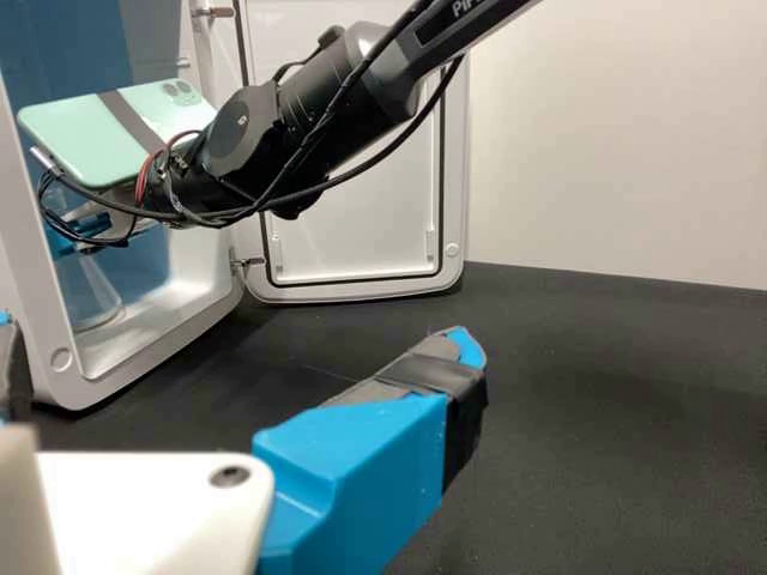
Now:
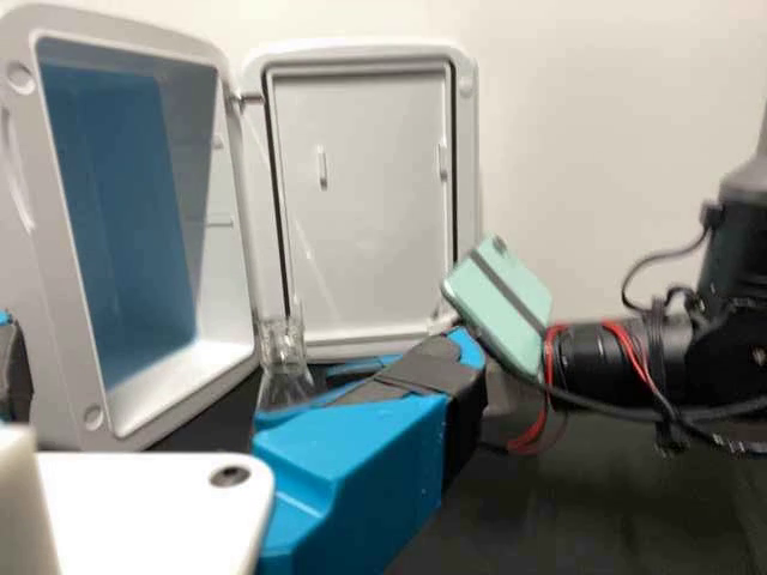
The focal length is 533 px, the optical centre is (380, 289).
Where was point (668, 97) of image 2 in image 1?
[670, 24]
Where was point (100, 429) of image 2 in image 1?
[68, 370]
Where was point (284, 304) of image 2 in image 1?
[263, 244]
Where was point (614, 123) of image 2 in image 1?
[612, 52]
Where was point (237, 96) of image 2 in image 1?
[205, 9]
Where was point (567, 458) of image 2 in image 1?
[550, 400]
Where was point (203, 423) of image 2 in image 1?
[177, 364]
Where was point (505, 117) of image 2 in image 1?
[497, 43]
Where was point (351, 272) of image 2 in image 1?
[332, 209]
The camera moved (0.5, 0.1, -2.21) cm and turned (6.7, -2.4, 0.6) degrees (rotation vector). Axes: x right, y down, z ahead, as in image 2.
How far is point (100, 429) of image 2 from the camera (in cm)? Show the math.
Same point in image 1: (68, 370)
Lens distortion: small
Corrected for the turn = (68, 370) rotated by (-6.7, 2.4, -0.6) degrees = (91, 436)
Shift in x = 91 - 100 = -9 px, too small to triangulate
Depth by eye ≈ 44.5 cm
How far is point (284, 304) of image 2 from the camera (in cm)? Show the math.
Same point in image 1: (263, 244)
Lens distortion: small
Corrected for the turn = (263, 244) rotated by (-6.7, 2.4, -0.6) degrees = (286, 308)
Shift in y = 308 - 304 = 4 px, too small to triangulate
Depth by eye ≈ 64.4 cm
